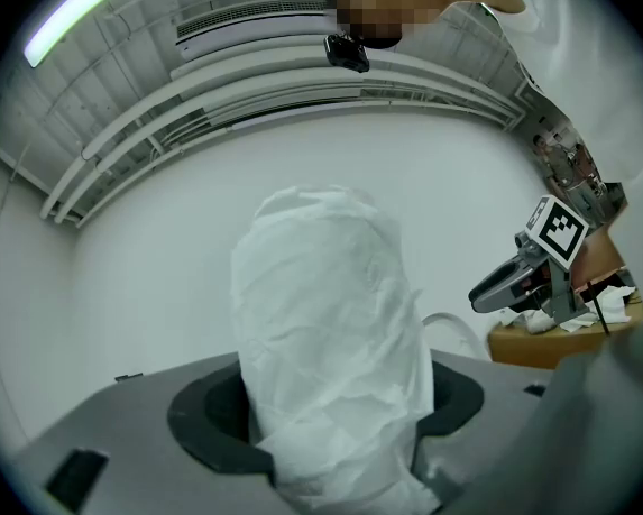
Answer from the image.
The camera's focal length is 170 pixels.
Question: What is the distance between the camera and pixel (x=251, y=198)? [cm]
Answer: 87 centimeters

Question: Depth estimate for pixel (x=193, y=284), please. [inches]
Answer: 29 inches

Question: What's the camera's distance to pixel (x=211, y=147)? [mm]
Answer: 1035 millimeters

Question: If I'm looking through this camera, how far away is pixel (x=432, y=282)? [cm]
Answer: 66 centimeters

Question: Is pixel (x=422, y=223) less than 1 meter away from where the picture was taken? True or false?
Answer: true

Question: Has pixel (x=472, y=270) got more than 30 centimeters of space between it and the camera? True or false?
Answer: true

